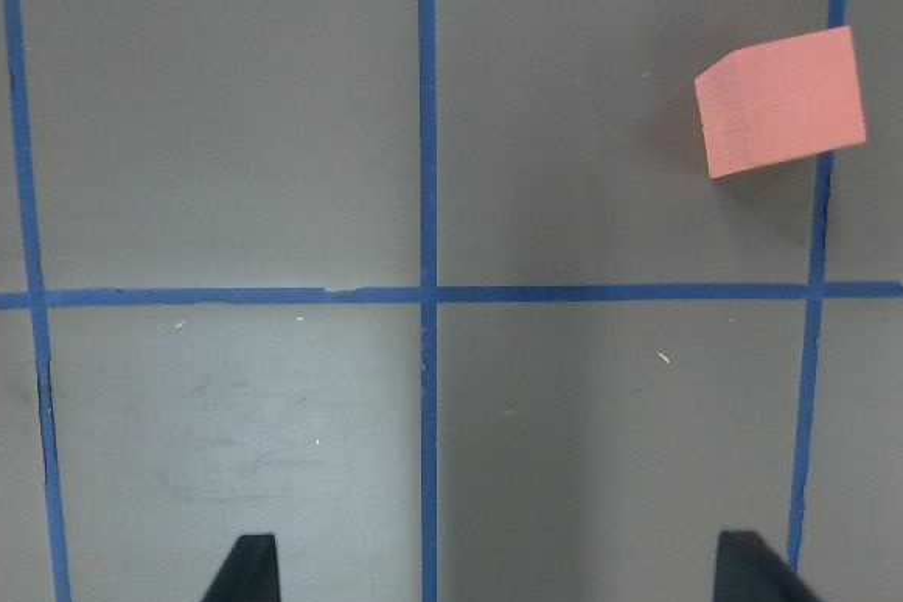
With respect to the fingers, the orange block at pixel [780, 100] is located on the right.
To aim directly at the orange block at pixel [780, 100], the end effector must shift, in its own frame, up.
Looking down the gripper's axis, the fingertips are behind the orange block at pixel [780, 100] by 25 cm.
